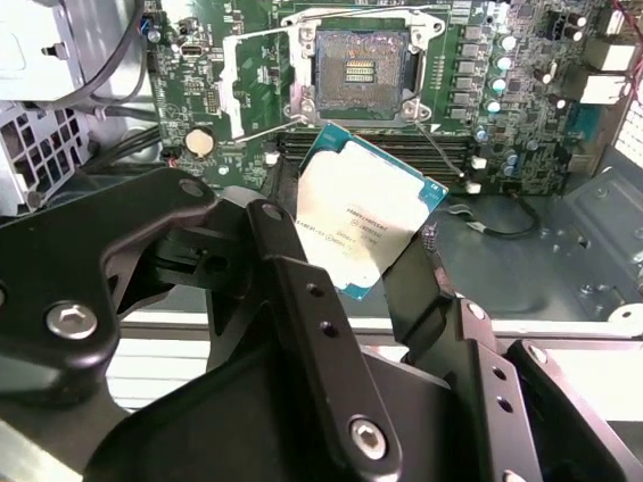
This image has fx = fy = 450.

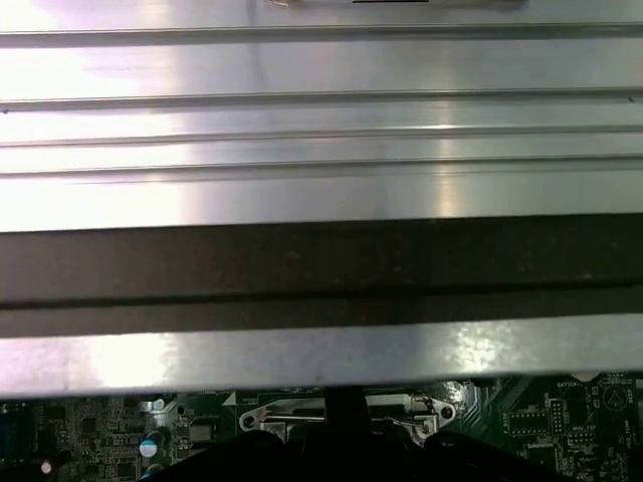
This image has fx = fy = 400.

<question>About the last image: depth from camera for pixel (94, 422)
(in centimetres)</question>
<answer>18.4 cm.</answer>
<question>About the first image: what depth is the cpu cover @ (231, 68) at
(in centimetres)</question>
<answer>29.9 cm.</answer>
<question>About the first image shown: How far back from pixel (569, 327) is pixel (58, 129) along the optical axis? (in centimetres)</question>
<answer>8.0 cm.</answer>
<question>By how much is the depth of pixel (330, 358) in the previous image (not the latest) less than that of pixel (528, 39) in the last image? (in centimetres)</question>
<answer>15.4 cm.</answer>
